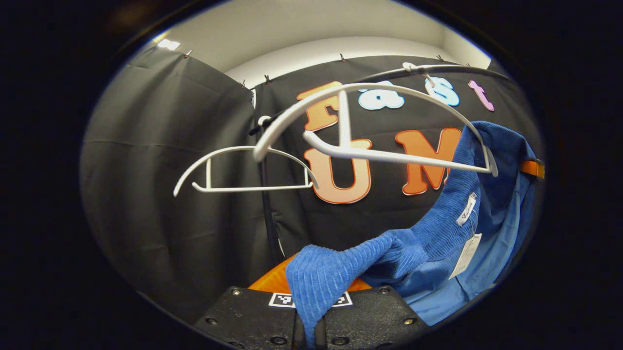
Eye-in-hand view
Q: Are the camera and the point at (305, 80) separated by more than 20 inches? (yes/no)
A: Yes.
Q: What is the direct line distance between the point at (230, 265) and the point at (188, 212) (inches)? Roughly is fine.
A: 12 inches.
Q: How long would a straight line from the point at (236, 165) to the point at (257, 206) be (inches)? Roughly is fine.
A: 10 inches.
